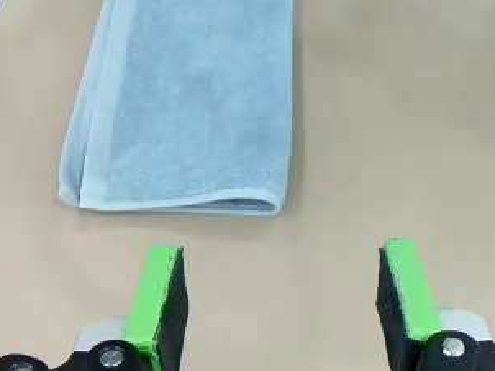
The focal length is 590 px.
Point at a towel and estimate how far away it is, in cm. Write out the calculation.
Pixel: (179, 127)
Edge pixels: (88, 58), (290, 63)
Size in pixels = sqrt((290 - 88)^2 + (63 - 58)^2) = 202 px
Actual size: about 17.9 cm
Distance = focal length * actual size / size in pixels = 590 * 17.9 / 202 = 52.3 cm
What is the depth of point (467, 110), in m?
0.49
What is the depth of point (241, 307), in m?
0.40
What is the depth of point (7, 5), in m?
0.55
